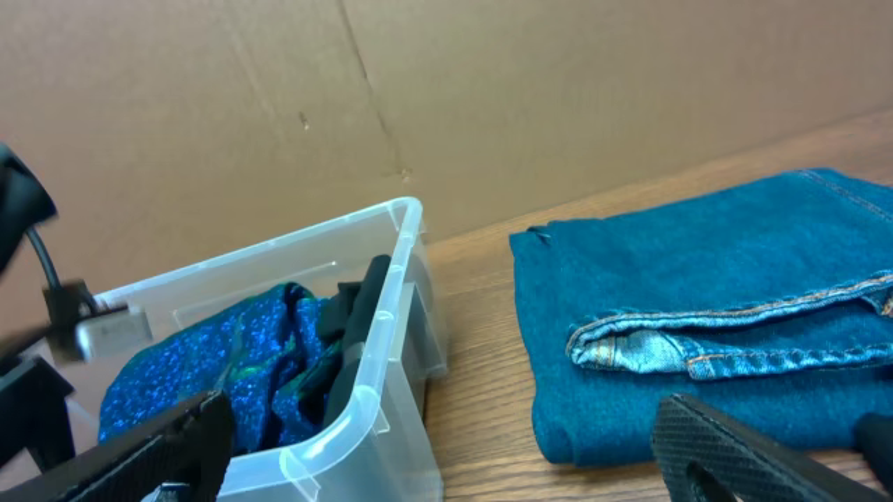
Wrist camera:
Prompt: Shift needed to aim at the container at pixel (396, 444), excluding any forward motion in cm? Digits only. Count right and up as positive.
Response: -2.4, -11.4

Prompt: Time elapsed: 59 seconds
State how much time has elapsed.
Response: The time elapsed is 59 seconds.

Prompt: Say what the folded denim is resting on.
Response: A wood-grain surface

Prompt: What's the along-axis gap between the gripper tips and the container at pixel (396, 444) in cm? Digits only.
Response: 9.5

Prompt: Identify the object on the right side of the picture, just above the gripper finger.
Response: It is a folded piece of blue denim clothing.

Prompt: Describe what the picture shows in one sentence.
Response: A clear plastic bin holding shiny blue and dark fabric sits beside a folded piece of blue denim on a wood-grain surface, with a brown cardboard-like panel behind them and dark gripper parts at the edges.

